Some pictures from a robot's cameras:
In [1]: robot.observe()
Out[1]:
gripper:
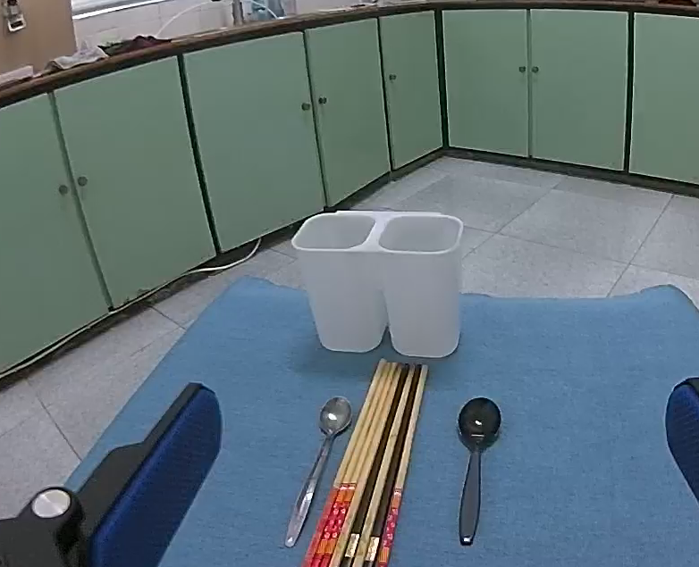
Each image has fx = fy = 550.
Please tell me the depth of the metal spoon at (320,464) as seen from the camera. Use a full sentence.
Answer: The distance from the camera to the metal spoon at (320,464) is 1.4 feet.
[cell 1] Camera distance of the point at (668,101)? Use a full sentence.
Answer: The camera sees the point at (668,101) at a depth of 5.7 feet.
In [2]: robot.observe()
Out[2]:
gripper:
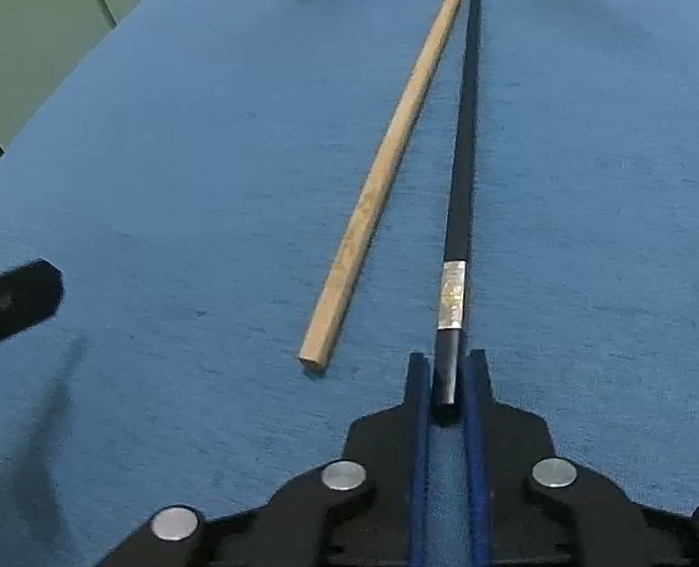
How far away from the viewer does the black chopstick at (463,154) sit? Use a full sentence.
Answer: The depth at the black chopstick at (463,154) is 0.5 feet.
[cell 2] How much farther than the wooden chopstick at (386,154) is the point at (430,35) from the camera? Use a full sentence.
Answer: The point at (430,35) sits deeper in the scene than the wooden chopstick at (386,154), by 0.1 feet.
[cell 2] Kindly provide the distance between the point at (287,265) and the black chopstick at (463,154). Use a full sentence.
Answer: In the real scene, the point at (287,265) and the black chopstick at (463,154) are separated by 0.2 feet, point to point.
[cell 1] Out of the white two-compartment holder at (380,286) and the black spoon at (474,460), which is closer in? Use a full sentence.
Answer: Of the white two-compartment holder at (380,286) and the black spoon at (474,460), the camera is closer to the black spoon.
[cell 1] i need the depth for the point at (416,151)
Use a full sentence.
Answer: The point at (416,151) has a depth from the camera of 8.0 feet.
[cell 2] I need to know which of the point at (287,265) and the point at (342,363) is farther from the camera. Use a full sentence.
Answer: Between the point at (287,265) and the point at (342,363), the object deeper in the scene is the point at (287,265).
